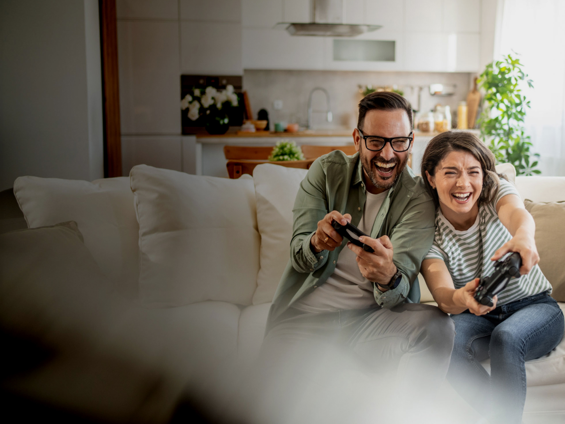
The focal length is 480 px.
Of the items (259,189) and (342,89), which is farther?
(342,89)

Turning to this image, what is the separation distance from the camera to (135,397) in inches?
13.2

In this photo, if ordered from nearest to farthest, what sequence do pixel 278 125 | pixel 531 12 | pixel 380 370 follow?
pixel 380 370 → pixel 531 12 → pixel 278 125

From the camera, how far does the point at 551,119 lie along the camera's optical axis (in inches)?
139

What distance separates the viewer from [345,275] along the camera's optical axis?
1.31m

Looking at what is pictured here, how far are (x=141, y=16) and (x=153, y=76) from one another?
1.67 feet

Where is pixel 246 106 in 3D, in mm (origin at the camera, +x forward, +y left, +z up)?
(4646, 348, 1028)

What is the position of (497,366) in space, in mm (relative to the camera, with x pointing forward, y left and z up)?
(1143, -505, -363)

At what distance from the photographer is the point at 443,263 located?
1213 mm

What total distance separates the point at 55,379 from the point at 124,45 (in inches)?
164

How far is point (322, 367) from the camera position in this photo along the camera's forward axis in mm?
1186

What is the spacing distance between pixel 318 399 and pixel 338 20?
11.6 feet

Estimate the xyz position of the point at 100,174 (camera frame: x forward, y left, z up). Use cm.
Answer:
(312, 121, 25)

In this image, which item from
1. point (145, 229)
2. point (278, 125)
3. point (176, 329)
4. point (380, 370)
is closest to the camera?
point (176, 329)

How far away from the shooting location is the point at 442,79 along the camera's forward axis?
16.3 ft

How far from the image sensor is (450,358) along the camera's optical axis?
116 centimetres

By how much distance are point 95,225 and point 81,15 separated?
1.50m

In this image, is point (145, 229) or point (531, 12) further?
point (531, 12)

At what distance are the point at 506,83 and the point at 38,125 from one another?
12.5ft

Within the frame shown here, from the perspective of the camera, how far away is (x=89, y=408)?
323mm

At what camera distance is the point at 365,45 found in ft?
15.1

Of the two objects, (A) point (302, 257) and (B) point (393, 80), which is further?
(B) point (393, 80)

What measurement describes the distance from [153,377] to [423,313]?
2.97 ft
